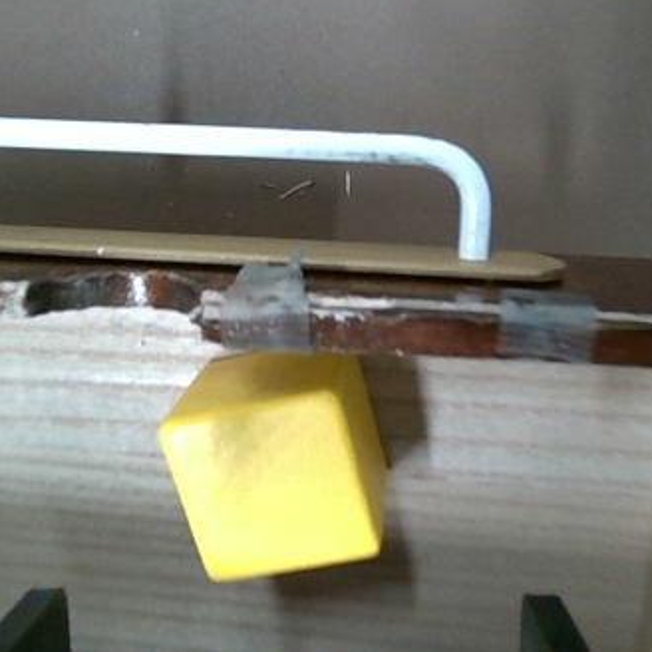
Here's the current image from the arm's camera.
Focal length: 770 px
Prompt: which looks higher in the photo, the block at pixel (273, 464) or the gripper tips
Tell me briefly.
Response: The block at pixel (273, 464) is higher in the photo.

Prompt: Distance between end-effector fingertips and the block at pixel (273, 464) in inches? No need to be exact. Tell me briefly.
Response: The gap between the jaw tips and the block at pixel (273, 464) is about 2 in.

